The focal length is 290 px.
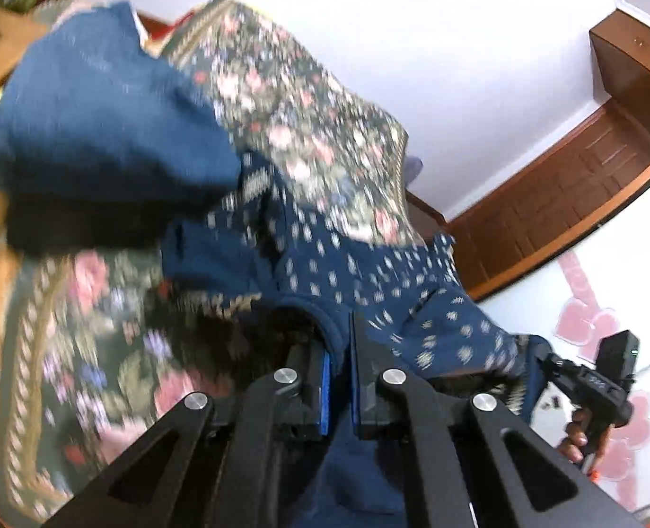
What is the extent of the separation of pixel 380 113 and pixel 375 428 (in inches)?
35.74

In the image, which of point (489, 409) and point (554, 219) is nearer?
point (489, 409)

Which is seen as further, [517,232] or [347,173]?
[517,232]

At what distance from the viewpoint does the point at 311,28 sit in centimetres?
105.4

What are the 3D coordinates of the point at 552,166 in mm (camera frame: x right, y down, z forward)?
(1732, -722, 1629)

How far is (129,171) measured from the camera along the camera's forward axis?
0.17 meters

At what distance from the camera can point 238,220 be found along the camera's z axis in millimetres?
265

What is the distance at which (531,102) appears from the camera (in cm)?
140.4

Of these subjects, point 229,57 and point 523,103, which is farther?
point 523,103

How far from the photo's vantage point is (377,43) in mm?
1140

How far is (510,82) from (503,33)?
363 mm

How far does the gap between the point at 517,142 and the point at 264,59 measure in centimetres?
207.0

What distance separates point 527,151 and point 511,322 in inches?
59.70

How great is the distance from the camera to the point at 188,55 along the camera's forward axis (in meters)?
0.37

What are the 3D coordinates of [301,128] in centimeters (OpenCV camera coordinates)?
(-4.1, -22.1, 44.1)

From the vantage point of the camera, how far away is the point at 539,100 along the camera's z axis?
54.30 inches

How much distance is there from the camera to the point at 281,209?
274 mm
